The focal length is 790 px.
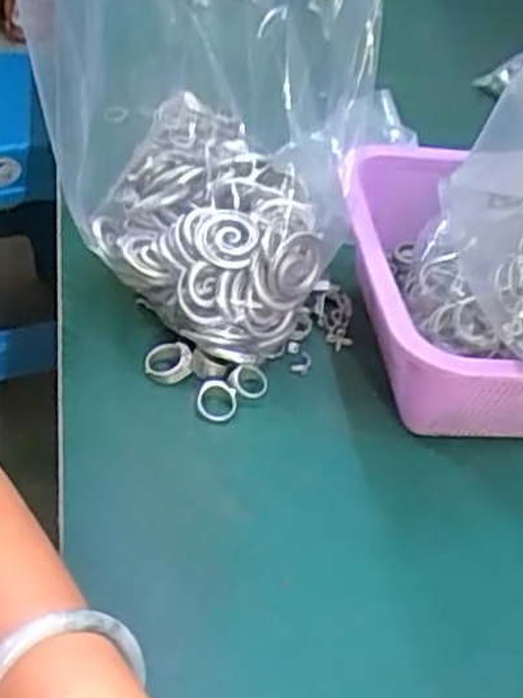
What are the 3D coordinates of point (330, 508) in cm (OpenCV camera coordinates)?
(3.8, 8.7, 42.5)

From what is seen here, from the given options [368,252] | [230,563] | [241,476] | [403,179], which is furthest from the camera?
[403,179]

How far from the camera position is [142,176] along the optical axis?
54.1cm

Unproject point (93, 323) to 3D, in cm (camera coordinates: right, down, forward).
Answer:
(-10.7, -1.3, 51.5)

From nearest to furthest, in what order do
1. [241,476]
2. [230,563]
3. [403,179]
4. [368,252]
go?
[230,563] → [241,476] → [368,252] → [403,179]

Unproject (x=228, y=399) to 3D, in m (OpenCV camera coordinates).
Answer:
(-0.020, 0.032, 0.478)

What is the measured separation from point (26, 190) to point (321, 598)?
949 mm

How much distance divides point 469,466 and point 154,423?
0.185m

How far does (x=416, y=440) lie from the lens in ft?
1.587

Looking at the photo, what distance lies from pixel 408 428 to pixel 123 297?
200mm

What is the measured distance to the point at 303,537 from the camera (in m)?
0.406

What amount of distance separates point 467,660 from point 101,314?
30.7 centimetres

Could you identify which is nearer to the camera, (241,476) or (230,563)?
(230,563)

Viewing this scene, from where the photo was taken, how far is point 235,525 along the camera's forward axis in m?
0.405

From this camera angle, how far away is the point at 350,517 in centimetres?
42.1

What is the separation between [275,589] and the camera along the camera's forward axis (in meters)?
0.381

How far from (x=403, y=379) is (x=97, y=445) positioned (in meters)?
0.174

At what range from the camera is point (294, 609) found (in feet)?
1.230

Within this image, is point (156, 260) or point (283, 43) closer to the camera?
point (283, 43)

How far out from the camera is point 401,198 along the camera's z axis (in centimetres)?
60.2

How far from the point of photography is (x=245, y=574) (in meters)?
0.383

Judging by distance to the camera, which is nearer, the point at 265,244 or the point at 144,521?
the point at 144,521

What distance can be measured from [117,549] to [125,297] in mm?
190
